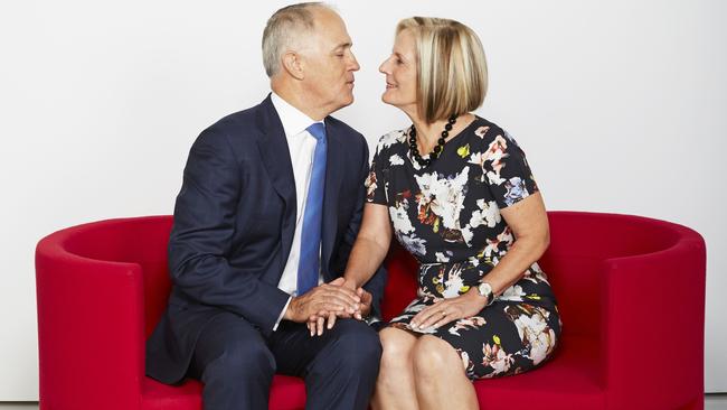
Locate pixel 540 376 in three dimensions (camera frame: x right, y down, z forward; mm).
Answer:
(511, 495, 3203)

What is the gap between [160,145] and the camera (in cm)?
439

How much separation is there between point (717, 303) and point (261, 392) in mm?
2441

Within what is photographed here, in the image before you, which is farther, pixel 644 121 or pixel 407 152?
pixel 644 121

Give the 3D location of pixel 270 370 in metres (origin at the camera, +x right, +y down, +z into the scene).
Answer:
(-0.25, 0.45, 3.02)

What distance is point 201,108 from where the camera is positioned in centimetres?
437

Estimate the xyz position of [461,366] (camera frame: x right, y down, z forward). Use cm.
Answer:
(27, 44, 305)

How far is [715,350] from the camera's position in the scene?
15.5 feet

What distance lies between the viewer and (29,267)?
4.53 meters

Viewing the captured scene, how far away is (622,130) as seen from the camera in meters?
4.47

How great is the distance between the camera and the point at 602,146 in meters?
4.48

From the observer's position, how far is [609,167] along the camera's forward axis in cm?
450

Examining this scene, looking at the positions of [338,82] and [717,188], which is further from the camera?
[717,188]

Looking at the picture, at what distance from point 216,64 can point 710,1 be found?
199 cm

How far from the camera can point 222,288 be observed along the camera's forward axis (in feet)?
10.4

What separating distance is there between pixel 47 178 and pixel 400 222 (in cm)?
169

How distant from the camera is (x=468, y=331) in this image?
3129 mm

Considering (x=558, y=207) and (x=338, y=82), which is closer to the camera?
(x=338, y=82)

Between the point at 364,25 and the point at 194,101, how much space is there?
730mm

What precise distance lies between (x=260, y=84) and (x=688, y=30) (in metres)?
1.72

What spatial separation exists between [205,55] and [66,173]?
2.41 ft
